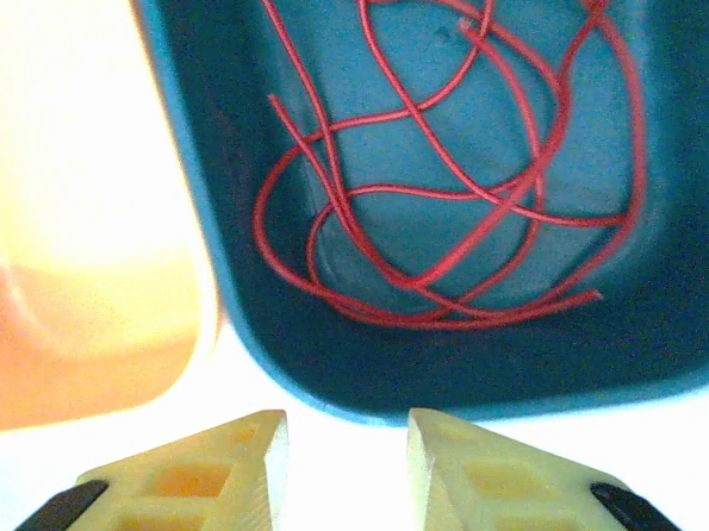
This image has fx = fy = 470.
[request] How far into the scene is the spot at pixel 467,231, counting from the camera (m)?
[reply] 0.190 metres
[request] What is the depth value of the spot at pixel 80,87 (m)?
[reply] 0.205 metres
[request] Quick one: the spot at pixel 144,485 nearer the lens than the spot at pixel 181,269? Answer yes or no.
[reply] Yes
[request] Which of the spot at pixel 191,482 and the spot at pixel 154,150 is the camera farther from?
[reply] The spot at pixel 154,150
